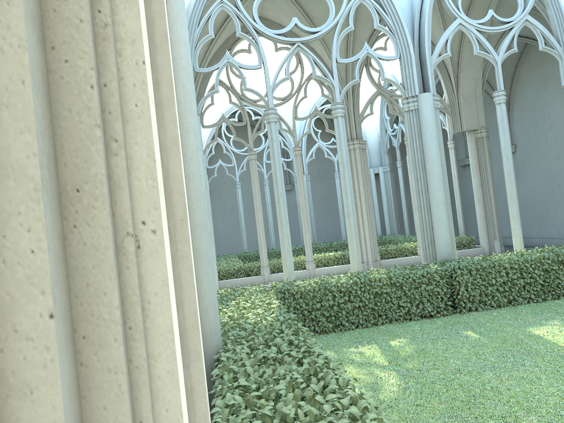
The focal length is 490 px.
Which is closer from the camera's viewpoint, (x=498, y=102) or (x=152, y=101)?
(x=152, y=101)

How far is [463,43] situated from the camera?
1386 cm

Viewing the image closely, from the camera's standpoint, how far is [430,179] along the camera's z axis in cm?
915

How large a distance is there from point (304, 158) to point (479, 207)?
9.61 metres

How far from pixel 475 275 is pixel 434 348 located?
8.05 feet

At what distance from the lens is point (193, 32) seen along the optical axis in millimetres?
8810

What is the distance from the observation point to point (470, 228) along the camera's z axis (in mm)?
23630

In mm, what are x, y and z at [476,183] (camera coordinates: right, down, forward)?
(5746, -821, 14414)

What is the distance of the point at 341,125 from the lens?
9.17 m

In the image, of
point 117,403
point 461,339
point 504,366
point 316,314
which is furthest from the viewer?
point 316,314

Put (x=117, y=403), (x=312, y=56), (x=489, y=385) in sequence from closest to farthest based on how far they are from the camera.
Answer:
(x=117, y=403), (x=489, y=385), (x=312, y=56)

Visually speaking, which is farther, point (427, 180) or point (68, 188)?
point (427, 180)

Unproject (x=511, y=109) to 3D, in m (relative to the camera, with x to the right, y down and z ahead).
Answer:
(9.15, -4.05, 19.49)

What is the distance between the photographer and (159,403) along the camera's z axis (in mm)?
427

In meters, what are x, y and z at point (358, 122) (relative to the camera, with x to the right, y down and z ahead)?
(2.19, -2.55, 14.02)

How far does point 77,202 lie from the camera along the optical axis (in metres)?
0.40

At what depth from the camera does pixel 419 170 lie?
30.6 ft

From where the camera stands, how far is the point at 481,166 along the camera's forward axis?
14380mm

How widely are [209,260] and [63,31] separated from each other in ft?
12.6

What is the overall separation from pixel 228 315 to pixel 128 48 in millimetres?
5572

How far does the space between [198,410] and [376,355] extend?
19.3 ft

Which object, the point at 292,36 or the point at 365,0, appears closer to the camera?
the point at 365,0

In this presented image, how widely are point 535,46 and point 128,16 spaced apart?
20.5 m
